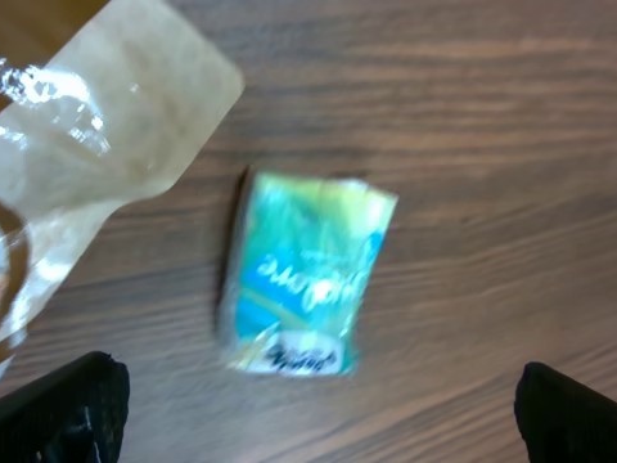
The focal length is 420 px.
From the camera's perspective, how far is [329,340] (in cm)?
14.3

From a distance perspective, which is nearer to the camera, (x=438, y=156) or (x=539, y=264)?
(x=438, y=156)

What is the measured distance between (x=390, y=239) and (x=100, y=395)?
123 mm

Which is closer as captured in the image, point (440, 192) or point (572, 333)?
point (440, 192)

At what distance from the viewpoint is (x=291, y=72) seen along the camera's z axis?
0.494 ft

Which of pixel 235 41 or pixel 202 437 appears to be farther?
pixel 202 437

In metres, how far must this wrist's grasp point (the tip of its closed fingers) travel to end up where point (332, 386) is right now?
0.101

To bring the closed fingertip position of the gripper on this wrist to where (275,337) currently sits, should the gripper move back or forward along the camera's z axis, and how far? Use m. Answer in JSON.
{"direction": "forward", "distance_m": 0.045}

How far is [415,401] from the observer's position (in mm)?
205

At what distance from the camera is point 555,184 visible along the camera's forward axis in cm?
19.5

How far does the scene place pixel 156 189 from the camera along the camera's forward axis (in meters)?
0.130

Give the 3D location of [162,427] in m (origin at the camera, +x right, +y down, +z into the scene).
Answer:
(-0.060, 0.081, 0.172)

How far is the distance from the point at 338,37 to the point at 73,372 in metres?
0.133

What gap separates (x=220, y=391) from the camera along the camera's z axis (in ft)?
0.573

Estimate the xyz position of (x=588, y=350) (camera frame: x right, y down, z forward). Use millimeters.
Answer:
(158, 67, 230)

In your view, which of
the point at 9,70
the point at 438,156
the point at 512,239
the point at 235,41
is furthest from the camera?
the point at 512,239

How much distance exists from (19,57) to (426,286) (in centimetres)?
16.6

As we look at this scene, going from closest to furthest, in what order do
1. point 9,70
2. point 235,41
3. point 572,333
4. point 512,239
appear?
1. point 9,70
2. point 235,41
3. point 512,239
4. point 572,333

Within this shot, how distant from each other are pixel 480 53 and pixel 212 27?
106 mm

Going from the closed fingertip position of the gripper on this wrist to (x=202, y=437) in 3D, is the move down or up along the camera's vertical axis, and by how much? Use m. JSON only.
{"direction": "down", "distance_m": 0.054}

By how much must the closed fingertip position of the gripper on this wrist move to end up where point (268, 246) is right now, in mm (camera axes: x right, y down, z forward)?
(-14, -29, 38)

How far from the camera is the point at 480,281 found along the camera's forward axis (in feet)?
0.646

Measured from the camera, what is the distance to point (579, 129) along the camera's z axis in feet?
0.624

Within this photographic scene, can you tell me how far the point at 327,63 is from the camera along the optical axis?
0.502 feet

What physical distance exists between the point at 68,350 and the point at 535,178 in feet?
0.683

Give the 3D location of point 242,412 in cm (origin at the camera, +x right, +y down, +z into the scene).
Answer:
(-2.8, 7.8, 18.0)

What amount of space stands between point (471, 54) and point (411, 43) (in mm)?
27
